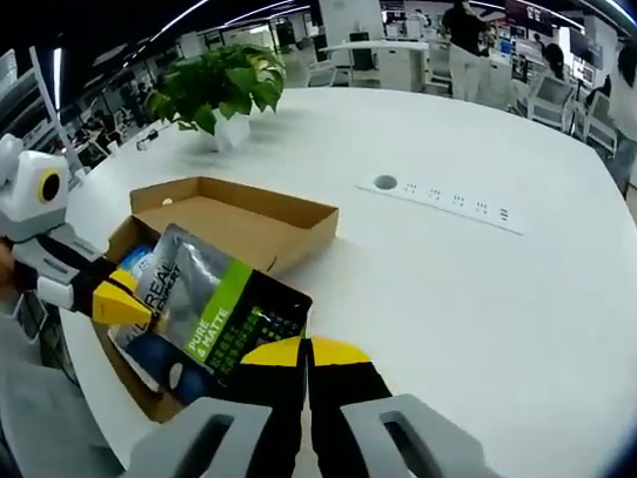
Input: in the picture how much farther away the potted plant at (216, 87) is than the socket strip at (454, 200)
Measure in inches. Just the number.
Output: 4.1
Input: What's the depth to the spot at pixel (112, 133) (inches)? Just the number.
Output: 134.6
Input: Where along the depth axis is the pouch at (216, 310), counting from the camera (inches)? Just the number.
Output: 5.9
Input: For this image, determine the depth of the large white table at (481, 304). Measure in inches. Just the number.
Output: 9.3
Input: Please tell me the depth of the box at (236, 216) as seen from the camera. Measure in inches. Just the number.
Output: 14.3
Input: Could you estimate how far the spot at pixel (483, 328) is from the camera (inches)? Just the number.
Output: 8.6
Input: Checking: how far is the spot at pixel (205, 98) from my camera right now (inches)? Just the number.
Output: 18.2
